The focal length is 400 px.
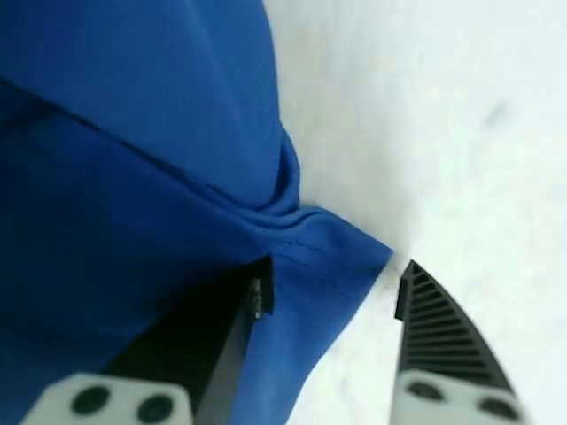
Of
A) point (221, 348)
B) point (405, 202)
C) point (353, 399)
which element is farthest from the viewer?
point (353, 399)

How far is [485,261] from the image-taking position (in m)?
0.121

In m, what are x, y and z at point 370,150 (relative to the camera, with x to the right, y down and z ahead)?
(0.021, -0.017, 0.111)

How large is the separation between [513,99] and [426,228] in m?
0.041

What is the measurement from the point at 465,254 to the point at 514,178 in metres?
0.026

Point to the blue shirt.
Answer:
[133,133]

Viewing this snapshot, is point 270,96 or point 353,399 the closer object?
point 270,96

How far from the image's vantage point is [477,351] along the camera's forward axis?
87 mm

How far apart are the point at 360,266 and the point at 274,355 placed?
4.3 cm

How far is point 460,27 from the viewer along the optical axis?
10.0cm

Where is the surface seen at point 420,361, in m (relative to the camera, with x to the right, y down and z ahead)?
(0.027, 0.032, 0.085)

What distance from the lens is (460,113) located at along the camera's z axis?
0.107m

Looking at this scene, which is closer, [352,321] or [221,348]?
[221,348]

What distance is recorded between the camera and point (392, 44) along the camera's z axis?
0.102m

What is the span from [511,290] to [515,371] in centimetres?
3.2

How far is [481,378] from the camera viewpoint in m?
0.080

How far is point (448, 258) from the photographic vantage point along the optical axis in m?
0.121

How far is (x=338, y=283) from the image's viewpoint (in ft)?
0.407
